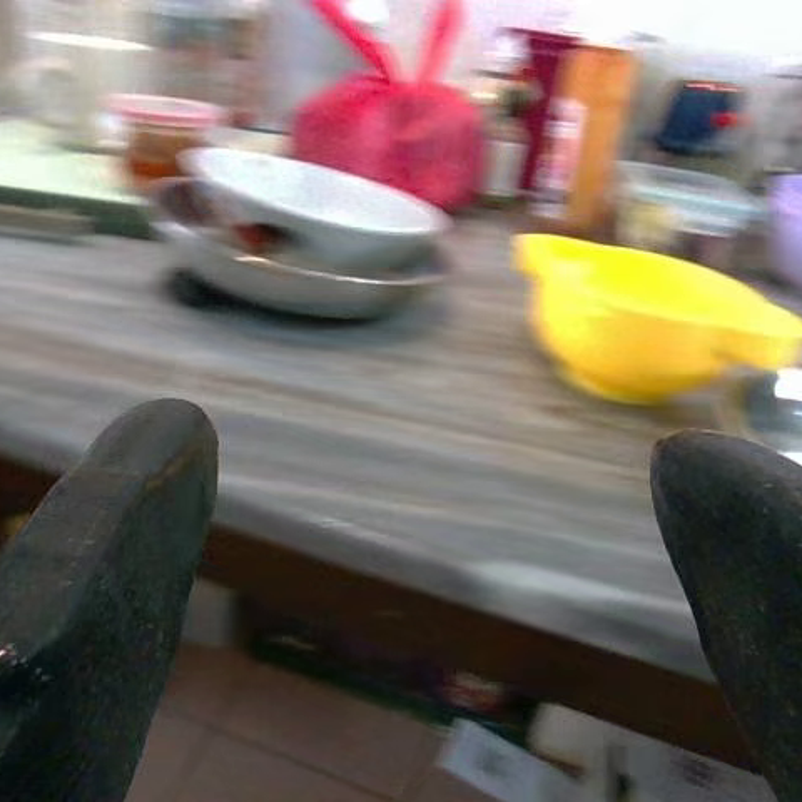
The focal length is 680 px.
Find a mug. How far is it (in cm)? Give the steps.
Position in the image: (72, 71)
Edge pixels: (74, 148), (90, 35)
Apparent size = √((90 - 74)² + (148 - 35)²) = 114 px
True size ≈ 8.9 cm
Depth = focal length · true size / apparent size = 680 · 8.9 / 114 = 53.1 cm
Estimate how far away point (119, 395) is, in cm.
29.3
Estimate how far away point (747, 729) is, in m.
0.077
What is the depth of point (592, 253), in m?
0.379
